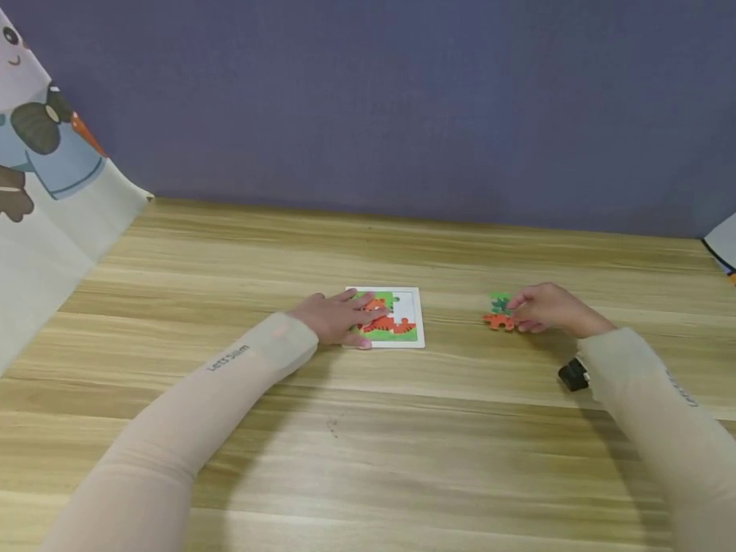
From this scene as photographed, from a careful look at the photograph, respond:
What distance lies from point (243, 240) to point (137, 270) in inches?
6.15

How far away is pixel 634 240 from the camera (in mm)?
639

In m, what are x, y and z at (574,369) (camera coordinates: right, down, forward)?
(0.226, 0.114, 0.401)

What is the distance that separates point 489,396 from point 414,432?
10.3 centimetres

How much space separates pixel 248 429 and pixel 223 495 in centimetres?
6.9

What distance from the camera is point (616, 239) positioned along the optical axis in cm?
63.9

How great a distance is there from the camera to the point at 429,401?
43.6 cm

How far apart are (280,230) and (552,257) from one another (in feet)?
1.493

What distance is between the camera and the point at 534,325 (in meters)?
0.491

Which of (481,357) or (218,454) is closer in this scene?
(218,454)

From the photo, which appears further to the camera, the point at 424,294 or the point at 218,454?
the point at 424,294

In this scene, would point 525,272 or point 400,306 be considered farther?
point 525,272

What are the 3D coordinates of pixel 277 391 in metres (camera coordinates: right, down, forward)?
(-0.108, 0.154, 0.448)

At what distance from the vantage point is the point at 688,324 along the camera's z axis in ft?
1.722

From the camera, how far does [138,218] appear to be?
64.4cm

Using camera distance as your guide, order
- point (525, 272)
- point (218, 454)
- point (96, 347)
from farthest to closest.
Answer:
point (525, 272), point (96, 347), point (218, 454)

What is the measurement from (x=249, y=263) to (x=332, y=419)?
0.943 ft

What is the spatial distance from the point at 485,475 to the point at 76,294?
0.586m

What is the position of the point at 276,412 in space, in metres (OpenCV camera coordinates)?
(-0.104, 0.173, 0.429)

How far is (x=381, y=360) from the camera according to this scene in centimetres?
46.8

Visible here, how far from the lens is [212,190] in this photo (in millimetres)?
641

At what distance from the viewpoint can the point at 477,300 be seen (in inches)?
21.47

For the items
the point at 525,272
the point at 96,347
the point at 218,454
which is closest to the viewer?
the point at 218,454
